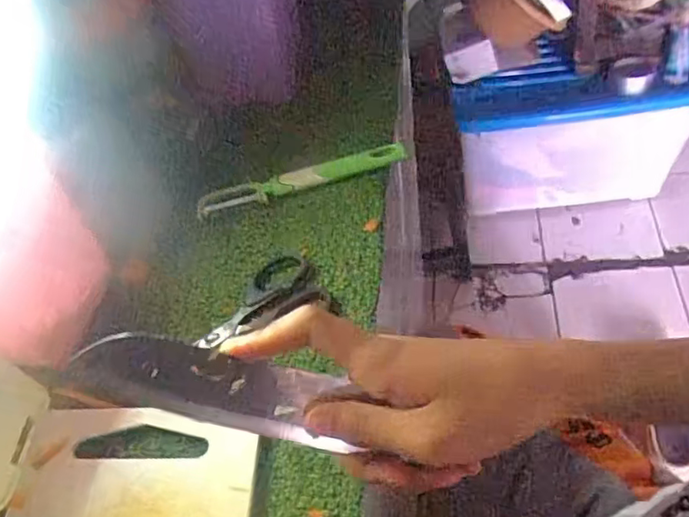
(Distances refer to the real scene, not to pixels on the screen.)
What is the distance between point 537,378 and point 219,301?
0.757 ft

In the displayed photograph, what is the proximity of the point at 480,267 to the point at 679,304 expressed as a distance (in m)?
0.518

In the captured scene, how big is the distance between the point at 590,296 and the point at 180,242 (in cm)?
135.6

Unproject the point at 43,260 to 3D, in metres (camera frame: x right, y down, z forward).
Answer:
(-0.199, 0.001, 0.385)

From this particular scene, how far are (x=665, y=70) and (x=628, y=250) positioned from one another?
51.1cm

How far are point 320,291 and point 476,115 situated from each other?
3.797 feet

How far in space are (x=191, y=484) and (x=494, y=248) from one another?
1428 millimetres

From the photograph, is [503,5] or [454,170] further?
[454,170]

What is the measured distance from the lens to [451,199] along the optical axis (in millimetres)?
1563

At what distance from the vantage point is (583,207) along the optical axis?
1.710 metres

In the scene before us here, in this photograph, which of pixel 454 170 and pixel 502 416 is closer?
pixel 502 416

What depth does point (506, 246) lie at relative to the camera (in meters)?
1.660

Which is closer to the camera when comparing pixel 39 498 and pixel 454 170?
pixel 39 498

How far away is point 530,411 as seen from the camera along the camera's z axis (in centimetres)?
27.5

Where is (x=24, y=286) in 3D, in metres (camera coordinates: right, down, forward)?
(-0.209, 0.018, 0.380)

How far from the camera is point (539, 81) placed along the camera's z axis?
1.474 m

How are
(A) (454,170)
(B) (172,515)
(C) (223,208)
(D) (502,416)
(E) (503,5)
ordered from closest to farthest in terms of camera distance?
(D) (502,416) → (B) (172,515) → (C) (223,208) → (E) (503,5) → (A) (454,170)

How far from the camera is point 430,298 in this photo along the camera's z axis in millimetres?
1582

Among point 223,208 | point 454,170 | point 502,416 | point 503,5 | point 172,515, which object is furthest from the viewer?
point 454,170

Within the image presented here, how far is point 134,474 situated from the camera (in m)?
0.345

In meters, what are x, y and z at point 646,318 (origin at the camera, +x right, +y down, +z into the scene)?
(0.794, 0.157, 1.528)

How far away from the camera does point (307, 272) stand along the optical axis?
0.417 meters

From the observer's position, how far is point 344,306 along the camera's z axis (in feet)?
1.314
